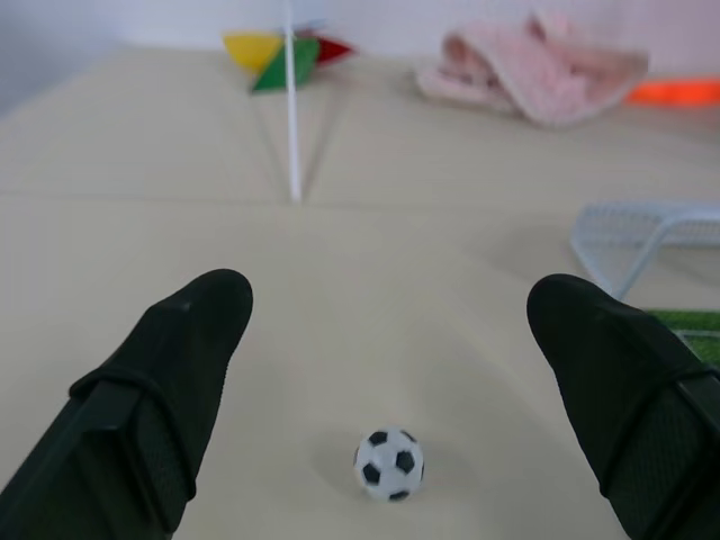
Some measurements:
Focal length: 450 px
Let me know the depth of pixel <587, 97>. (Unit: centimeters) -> 42.6
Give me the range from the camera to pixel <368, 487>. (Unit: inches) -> 5.7
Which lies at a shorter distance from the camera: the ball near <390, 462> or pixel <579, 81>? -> ball near <390, 462>
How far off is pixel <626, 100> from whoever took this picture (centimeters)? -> 50.9
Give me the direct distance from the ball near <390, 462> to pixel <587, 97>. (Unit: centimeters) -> 41.9
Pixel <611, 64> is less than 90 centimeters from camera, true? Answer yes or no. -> yes
